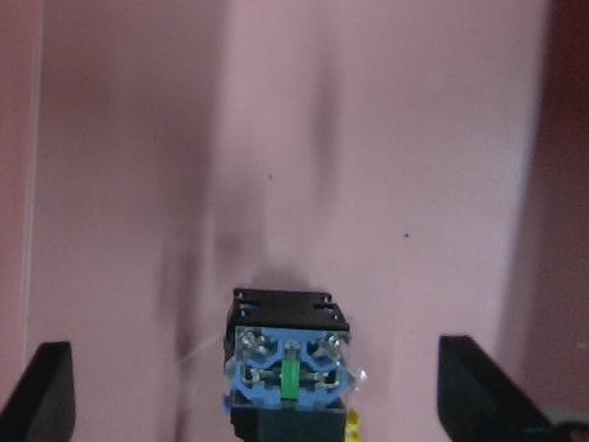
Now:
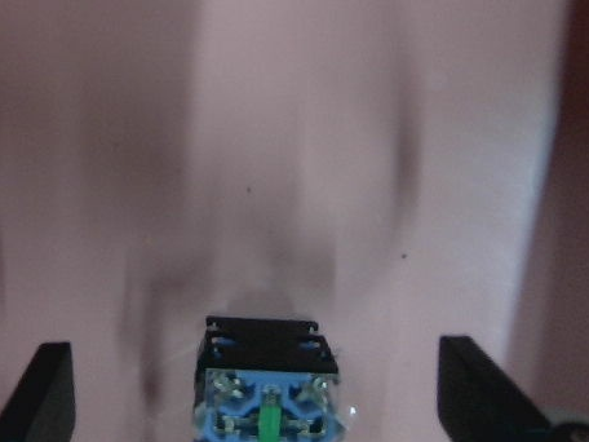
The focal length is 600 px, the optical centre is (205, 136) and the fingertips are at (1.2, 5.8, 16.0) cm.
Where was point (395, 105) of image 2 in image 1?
[397, 102]
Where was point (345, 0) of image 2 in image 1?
[352, 12]
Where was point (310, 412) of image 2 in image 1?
[325, 366]
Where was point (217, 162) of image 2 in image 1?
[242, 153]
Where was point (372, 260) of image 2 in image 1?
[379, 239]
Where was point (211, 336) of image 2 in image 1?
[238, 303]
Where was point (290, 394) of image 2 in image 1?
[308, 350]
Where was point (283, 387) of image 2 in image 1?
[302, 343]
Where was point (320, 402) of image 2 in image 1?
[334, 357]
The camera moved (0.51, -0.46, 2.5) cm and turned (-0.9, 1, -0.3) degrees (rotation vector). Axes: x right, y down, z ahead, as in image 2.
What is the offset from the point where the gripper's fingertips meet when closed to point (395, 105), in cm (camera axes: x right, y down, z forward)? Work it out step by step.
Same point in image 1: (397, 102)
Lens distortion: small
With the camera's turn undone = (397, 102) rotated by (0.9, -1, 0.3) degrees = (386, 94)
Shift in y = 94 - 105 = -11 px
Pixels from centre = 94 - 136 = -42 px
Depth = (focal length × move down - pixels from centre × move ahead) / shift = (600 × (-0.46) - (-42) × 2.5) / (-11) = (-276 - (-105)) / (-11) = -171 / (-11) = 15.5 cm
Right of the camera = (x - centre x) × depth / focal length = (395 - 205) × 15.5 / 600 = 4.9 cm
Down from the camera = (y - centre y) × depth / focal length = (105 - 136) × 15.5 / 600 = -0.8 cm
From the fingertips = (right, down, depth) - fingertips = (4.9, -0.8, 15.5) - (1.2, 5.8, 16.0) = (3.7, -6.6, -0.5) cm
Between the fingers? no
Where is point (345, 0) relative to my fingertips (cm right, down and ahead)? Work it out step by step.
Same point in image 1: (352, 12)
Lens distortion: small
With the camera's turn undone = (352, 12) rotated by (0.9, -1, 0.3) degrees = (342, 3)
Shift in x = 342 - 345 = -3 px, too small to triangulate
Estimated depth ≈ 15.7 cm
Right of the camera = (x - centre x) × depth / focal length = (345 - 205) × 15.7 / 600 = 3.7 cm
Down from the camera = (y - centre y) × depth / focal length = (0 - 136) × 15.7 / 600 = -3.6 cm
From the fingertips = (right, down, depth) - fingertips = (3.7, -3.6, 15.7) - (1.2, 5.8, 16.0) = (2.5, -9.4, -0.3) cm
Between the fingers? no
